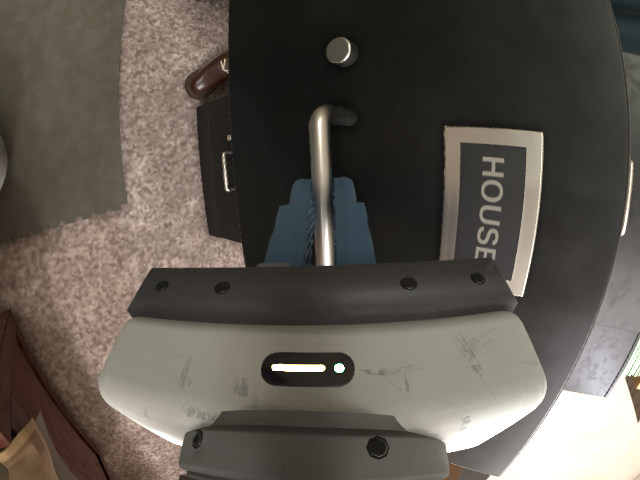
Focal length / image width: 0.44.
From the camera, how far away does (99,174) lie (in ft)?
1.981

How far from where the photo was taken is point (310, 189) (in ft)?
0.478

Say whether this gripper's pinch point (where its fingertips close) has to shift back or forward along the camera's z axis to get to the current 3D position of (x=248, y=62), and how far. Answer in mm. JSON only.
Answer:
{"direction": "forward", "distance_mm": 35}

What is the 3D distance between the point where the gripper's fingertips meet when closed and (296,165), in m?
0.047

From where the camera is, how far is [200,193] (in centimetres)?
89.7

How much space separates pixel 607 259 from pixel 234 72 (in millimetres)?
294

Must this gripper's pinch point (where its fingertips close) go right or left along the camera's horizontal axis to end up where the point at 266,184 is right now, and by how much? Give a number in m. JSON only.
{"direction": "left", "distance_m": 0.045}

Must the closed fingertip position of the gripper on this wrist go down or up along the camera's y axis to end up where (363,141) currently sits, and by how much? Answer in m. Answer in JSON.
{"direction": "up", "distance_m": 0.031}

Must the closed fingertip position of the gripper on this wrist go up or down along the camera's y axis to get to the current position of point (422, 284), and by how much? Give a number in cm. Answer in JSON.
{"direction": "down", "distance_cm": 3.9}

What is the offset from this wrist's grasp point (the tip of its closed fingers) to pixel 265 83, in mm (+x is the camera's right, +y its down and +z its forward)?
(-44, -94, 31)

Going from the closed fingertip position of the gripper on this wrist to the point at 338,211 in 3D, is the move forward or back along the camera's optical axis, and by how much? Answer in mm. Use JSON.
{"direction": "back", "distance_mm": 36}

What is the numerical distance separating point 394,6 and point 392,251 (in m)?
0.148

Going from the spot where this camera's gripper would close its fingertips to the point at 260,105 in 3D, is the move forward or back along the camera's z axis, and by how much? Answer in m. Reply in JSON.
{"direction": "forward", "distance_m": 0.040}

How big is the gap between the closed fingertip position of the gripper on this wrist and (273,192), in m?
0.069

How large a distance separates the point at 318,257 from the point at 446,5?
16.0cm

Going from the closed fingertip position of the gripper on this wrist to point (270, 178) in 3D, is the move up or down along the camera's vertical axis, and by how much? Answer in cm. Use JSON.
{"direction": "up", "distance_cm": 2.1}

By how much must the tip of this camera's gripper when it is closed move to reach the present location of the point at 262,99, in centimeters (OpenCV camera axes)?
(-4.7, -8.2, 3.7)

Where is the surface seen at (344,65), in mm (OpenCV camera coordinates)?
(15, -105, 148)

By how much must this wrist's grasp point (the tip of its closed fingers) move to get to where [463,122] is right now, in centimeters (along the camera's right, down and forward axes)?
(7.0, -3.2, -4.1)

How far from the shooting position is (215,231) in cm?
91.3
